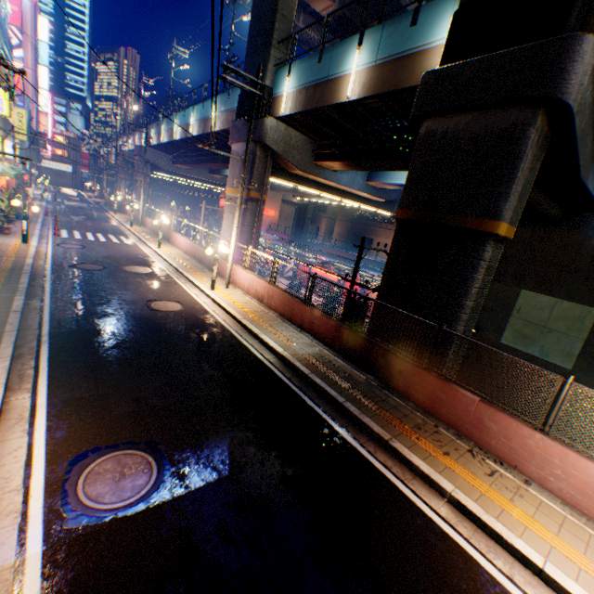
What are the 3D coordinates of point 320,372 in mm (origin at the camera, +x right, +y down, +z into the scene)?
(687, 2195, 8617)

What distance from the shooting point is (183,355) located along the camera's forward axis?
8.36 m

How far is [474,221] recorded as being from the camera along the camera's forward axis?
825 cm

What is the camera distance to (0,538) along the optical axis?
351 centimetres

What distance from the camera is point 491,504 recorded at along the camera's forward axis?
5.25 m

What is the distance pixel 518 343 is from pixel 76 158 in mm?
94431

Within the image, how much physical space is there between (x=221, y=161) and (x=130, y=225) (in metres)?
11.5

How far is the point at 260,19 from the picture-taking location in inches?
668

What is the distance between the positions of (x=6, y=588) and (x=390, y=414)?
6778 millimetres

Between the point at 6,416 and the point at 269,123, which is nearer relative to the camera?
the point at 6,416

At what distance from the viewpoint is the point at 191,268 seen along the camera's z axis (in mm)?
17703

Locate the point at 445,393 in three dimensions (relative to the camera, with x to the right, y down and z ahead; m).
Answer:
(3.65, 2.39, 7.32)

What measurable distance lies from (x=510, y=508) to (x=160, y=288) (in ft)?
45.2

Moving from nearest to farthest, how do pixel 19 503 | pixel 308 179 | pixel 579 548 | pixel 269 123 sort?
pixel 19 503
pixel 579 548
pixel 269 123
pixel 308 179

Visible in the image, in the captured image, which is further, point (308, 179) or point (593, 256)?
point (308, 179)

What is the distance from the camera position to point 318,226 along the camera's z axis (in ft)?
259

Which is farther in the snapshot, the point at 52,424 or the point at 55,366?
the point at 55,366

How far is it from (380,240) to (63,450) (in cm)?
6090

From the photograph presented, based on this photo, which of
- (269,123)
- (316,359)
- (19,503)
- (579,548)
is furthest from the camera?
(269,123)

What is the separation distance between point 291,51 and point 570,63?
13282mm

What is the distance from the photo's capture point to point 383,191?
24.6 m

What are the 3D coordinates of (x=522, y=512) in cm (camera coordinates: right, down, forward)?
(394, 378, 520)

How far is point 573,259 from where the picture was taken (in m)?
13.8
